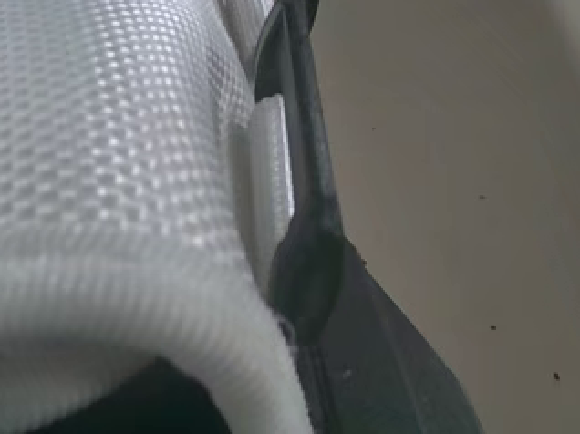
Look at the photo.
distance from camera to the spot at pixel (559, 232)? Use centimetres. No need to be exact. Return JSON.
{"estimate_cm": 16}

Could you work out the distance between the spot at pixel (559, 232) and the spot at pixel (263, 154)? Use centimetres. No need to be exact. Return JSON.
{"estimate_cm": 11}

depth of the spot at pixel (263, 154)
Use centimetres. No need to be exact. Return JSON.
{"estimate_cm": 7}

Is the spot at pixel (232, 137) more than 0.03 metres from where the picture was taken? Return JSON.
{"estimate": true}

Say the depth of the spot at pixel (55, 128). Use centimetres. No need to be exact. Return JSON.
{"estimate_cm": 6}

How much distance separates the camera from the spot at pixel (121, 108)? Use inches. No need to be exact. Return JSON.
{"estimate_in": 2}

